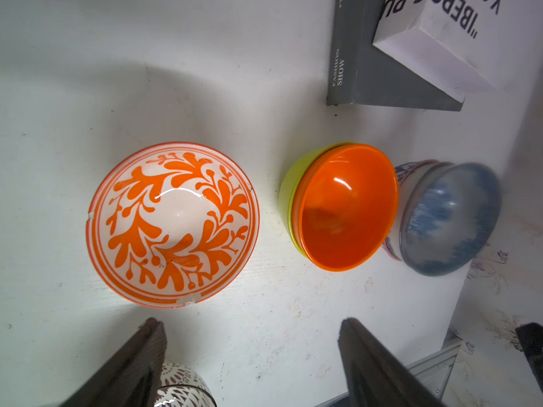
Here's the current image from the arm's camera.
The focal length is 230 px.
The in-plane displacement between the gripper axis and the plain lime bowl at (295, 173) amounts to 3.7 centimetres to the right and 1.4 centimetres up.
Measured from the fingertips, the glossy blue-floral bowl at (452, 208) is 29.8 centimetres away.
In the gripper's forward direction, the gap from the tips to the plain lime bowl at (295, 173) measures 13.2 centimetres.
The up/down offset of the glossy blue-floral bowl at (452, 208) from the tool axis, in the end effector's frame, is 4.4 centimetres down.
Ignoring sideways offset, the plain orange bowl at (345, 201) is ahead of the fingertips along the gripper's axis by 16.7 centimetres.
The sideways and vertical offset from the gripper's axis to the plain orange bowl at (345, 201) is 10.2 centimetres to the right and 3.0 centimetres down.
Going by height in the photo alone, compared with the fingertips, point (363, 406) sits lower.
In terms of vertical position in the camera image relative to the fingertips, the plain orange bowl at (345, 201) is further up.
